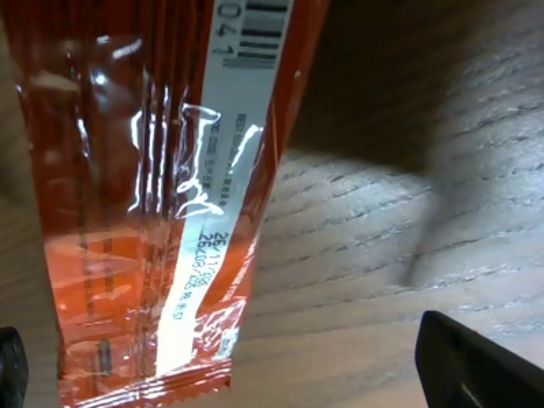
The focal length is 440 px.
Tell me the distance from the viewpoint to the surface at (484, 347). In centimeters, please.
8.1 centimeters
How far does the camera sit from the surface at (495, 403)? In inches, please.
3.0 inches
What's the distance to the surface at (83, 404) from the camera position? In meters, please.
0.112 meters
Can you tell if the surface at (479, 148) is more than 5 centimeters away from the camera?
yes
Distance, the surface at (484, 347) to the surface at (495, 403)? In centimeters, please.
0.9 centimeters
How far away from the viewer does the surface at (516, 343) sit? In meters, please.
0.122 meters
